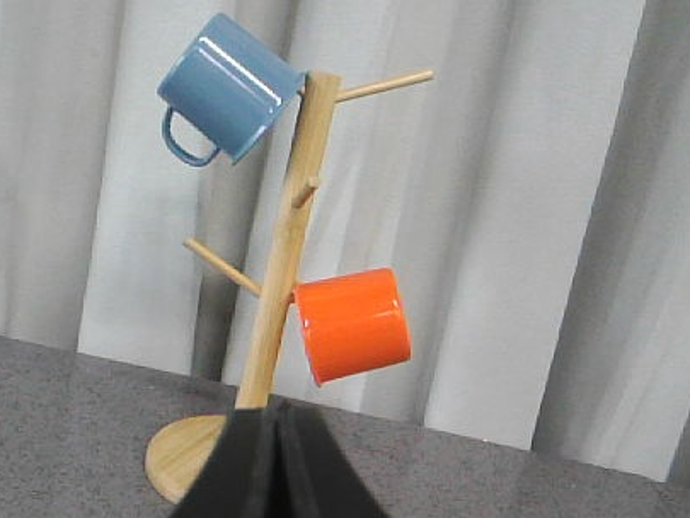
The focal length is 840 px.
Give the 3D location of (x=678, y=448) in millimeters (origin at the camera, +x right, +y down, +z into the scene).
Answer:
(297, 170, 784)

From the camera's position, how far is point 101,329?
0.727 meters

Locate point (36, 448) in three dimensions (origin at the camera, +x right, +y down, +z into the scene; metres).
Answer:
(-0.213, 0.132, 0.567)

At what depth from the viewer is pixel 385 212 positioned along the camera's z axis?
701 mm

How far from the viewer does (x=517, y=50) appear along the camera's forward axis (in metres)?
0.670

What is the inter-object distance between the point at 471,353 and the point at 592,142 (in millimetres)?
197

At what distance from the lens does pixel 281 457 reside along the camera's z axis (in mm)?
96

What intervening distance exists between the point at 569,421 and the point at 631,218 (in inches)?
7.29

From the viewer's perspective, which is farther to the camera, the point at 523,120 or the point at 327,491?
the point at 523,120

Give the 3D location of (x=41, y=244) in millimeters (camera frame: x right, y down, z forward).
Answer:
(-268, -13, 724)

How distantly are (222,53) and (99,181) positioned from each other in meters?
0.271

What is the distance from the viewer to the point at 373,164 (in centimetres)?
68.2

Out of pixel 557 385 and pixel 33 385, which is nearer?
pixel 33 385

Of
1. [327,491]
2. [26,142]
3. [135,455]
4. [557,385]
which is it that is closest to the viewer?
[327,491]

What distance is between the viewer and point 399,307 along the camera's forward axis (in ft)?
1.822

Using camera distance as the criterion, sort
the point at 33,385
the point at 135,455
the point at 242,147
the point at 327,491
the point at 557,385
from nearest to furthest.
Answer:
the point at 327,491 < the point at 242,147 < the point at 135,455 < the point at 33,385 < the point at 557,385

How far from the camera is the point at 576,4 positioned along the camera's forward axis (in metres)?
0.648

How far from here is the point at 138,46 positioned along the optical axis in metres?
0.665

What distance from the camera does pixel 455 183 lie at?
2.347 feet

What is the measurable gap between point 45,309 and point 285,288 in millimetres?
296

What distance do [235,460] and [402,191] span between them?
0.611 metres

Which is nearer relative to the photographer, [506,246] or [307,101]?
[307,101]

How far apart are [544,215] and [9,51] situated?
445 millimetres
